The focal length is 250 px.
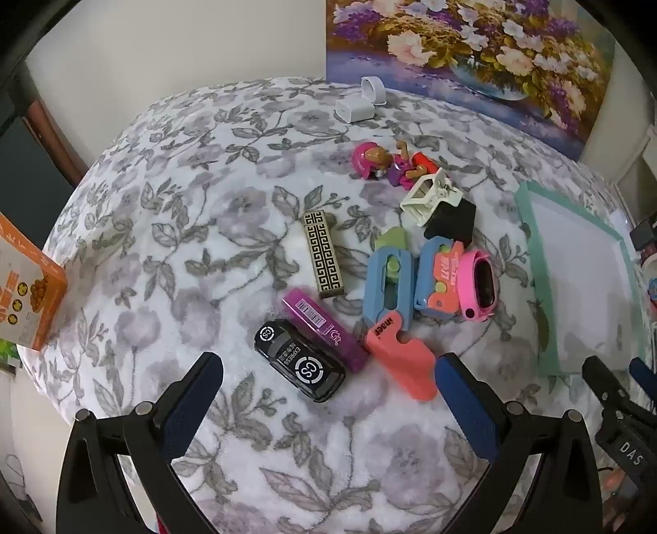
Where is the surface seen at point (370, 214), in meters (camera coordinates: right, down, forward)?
(0.043, -0.066, 0.240)

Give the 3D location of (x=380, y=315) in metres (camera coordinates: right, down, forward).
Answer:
(0.039, 0.025, 0.182)

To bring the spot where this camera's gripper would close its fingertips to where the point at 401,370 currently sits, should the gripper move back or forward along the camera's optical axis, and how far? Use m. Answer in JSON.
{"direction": "forward", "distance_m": 0.033}

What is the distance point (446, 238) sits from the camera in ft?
0.67

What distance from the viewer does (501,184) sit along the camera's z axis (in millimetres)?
259

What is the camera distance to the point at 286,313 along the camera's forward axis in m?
0.20

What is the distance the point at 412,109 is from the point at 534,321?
1.183 feet

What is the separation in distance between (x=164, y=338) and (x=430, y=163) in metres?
0.33

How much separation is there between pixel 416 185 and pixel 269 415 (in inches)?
9.80

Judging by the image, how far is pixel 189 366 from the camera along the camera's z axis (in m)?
0.18

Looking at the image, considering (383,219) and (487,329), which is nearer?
(487,329)

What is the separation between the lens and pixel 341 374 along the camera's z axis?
167 mm

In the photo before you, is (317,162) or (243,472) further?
(317,162)

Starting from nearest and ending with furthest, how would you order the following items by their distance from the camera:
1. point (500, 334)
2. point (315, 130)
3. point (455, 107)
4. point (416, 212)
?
point (500, 334), point (416, 212), point (315, 130), point (455, 107)

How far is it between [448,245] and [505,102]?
1.321ft

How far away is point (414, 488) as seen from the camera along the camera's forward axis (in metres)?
0.14

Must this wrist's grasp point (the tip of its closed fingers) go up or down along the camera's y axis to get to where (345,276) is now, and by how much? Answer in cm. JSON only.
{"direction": "up", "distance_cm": 4.0}

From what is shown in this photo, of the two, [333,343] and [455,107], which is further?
[455,107]

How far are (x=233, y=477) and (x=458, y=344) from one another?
21.6 centimetres

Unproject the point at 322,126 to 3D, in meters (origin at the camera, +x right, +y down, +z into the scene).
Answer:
(-0.007, -0.218, 0.305)

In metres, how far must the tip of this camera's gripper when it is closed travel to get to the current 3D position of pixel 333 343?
0.05

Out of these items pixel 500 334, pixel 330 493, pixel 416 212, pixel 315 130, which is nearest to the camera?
pixel 330 493

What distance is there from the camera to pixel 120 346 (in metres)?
0.19

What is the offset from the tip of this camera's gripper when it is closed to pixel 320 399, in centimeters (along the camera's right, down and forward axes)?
(-0.4, 4.6, 3.0)

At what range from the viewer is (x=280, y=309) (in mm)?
204

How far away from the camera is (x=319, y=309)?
0.19 metres

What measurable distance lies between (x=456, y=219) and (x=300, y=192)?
158mm
